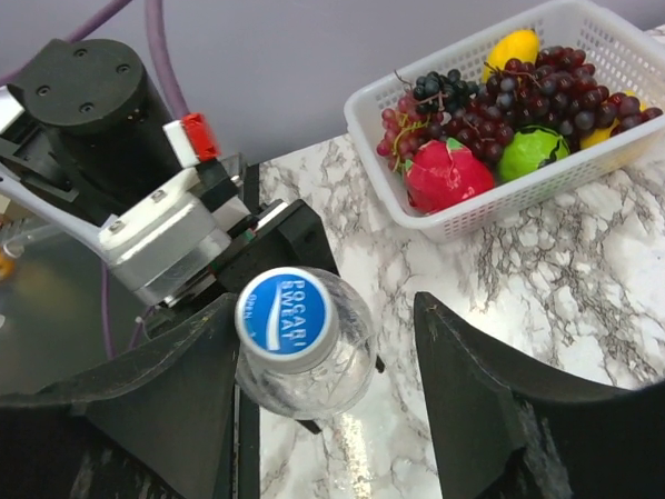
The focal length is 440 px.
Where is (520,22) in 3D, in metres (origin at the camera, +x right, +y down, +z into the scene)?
(0.253, -0.304, 0.571)

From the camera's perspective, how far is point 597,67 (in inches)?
21.52

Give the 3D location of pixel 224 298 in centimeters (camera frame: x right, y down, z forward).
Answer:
(-3.4, 1.5, 13.7)

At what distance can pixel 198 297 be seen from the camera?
9.20 inches

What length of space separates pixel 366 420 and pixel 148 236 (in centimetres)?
37.6

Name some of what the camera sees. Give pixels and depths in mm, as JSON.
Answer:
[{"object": "blue cap", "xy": [286, 320], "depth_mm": 123}]

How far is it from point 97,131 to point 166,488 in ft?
0.565

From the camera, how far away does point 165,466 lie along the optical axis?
0.087m

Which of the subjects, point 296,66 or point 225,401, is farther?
point 296,66

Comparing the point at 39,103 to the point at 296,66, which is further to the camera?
the point at 296,66

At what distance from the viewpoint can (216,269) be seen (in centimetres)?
21.9

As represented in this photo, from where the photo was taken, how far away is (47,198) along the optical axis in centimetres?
28.8

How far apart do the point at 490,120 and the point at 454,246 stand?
157 mm

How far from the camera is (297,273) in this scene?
12.9 cm

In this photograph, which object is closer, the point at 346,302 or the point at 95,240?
the point at 346,302

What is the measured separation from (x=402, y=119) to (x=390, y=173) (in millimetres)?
81

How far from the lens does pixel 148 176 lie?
0.237 metres

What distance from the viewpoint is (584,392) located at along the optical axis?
6.4cm
